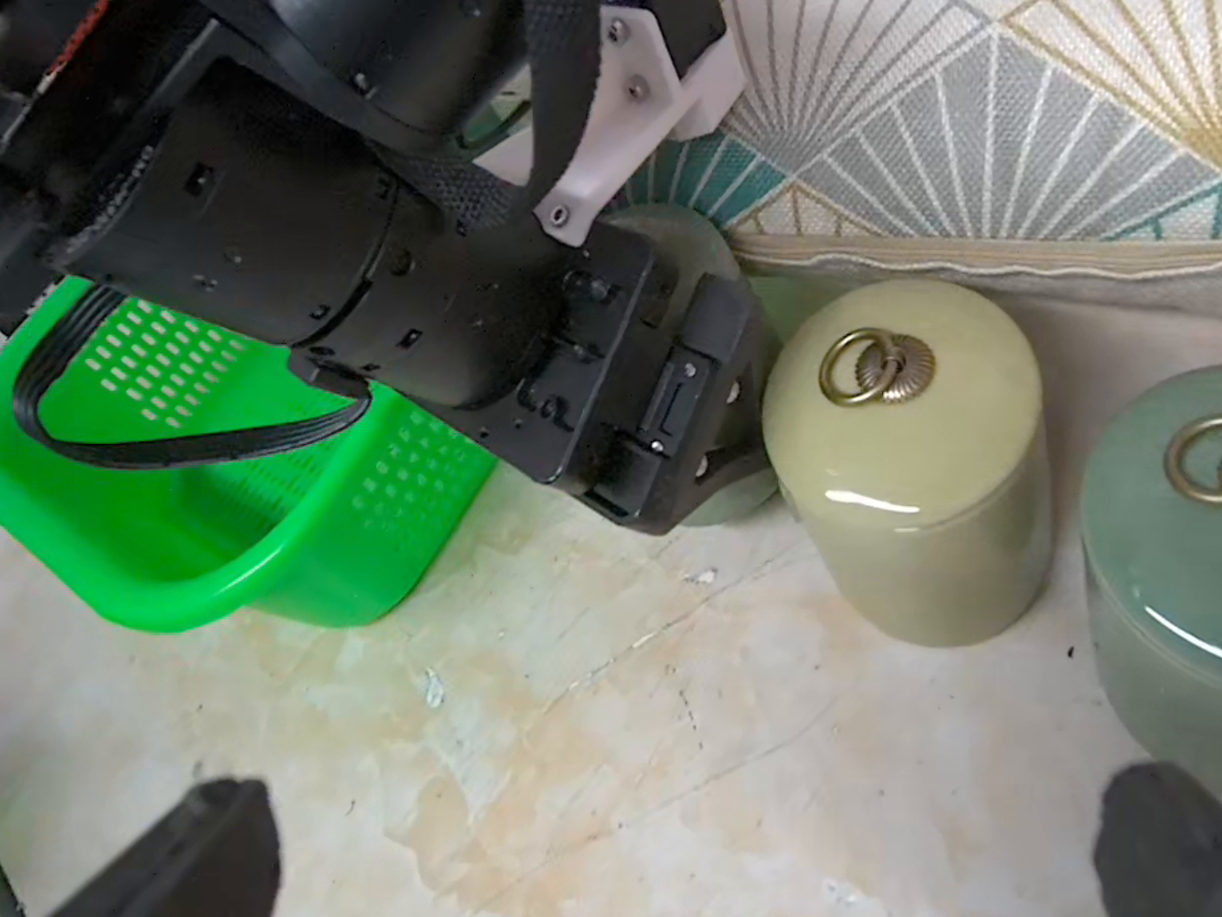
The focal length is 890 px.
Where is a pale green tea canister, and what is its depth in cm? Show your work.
Position in the image: (903, 390)
Endpoints: (890, 282), (924, 644)
Size in pixels = √((924 - 890)² + (644 - 282)²) = 364 px
Physical size ≈ 10.8 cm
Depth = focal length · physical size / size in pixels = 890 · 10.8 / 364 = 26.4 cm
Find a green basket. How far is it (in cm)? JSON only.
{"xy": [311, 533], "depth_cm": 29.9}
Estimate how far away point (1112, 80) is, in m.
0.242
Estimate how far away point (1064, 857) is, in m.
0.251
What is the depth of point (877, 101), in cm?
27.5
